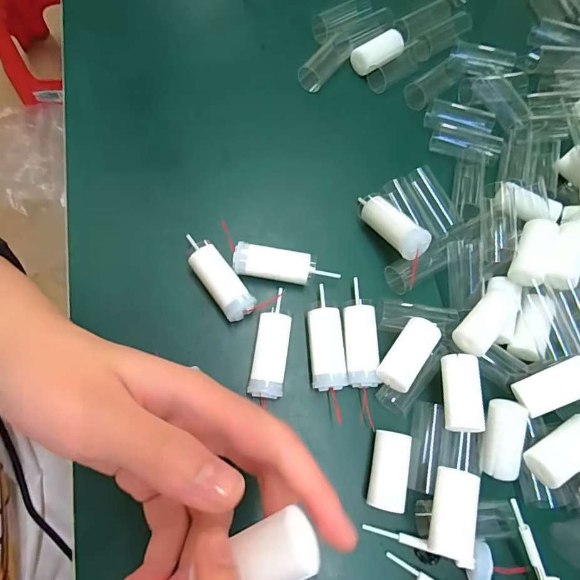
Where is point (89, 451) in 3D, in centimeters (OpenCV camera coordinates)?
(-6.6, 5.3, 13.3)

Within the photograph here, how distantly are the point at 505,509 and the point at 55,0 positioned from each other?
1.568m

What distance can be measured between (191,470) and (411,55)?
0.350 metres

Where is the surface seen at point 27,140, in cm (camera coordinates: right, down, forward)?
(-66.3, -37.7, 102.1)

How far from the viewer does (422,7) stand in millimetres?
343

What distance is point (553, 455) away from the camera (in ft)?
0.720

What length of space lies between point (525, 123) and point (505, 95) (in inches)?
1.28

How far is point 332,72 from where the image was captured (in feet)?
1.074

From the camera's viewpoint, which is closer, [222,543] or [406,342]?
[222,543]

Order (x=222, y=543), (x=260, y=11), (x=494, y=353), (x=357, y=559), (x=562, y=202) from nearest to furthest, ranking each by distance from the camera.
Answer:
(x=222, y=543) → (x=357, y=559) → (x=494, y=353) → (x=562, y=202) → (x=260, y=11)

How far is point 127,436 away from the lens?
0.422ft

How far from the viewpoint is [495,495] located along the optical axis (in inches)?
8.97

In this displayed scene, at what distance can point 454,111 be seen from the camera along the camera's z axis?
317mm

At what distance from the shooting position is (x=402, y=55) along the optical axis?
33.3cm

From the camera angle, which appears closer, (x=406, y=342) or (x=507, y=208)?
(x=406, y=342)

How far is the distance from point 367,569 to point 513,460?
101mm

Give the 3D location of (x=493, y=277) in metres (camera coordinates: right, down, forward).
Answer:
(0.136, -0.008, 0.270)

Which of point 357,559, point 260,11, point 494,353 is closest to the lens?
point 357,559

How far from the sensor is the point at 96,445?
132 millimetres

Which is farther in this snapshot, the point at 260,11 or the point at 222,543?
the point at 260,11

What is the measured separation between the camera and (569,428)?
224 millimetres

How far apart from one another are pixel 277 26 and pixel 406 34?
116 millimetres
